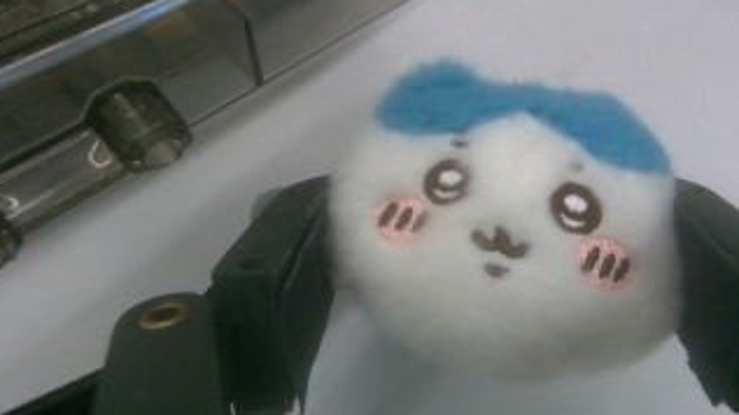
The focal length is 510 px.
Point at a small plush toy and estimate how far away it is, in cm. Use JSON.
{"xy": [504, 241], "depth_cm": 7.5}
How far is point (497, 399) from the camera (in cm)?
14.4
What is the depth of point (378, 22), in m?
0.208
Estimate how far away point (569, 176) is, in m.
0.079
